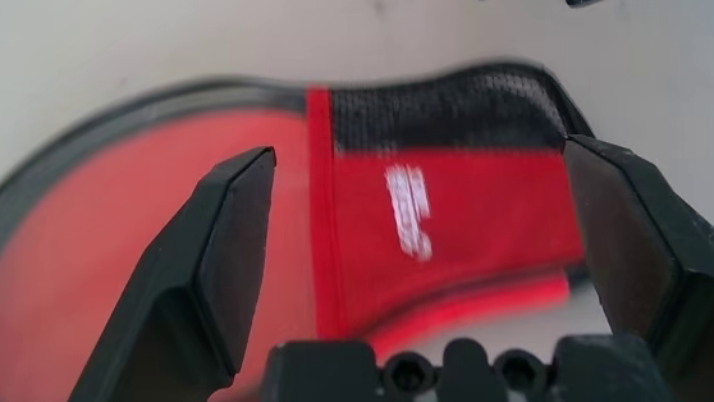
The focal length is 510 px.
Any idea how wide the small white logo located at (404, 182) is? (Unit: metres)
Answer:
0.015 meters
What is the depth value of the small white logo located at (404, 182)?
1. 0.120 meters
2. 0.222 meters
3. 0.065 meters
Answer:
2.
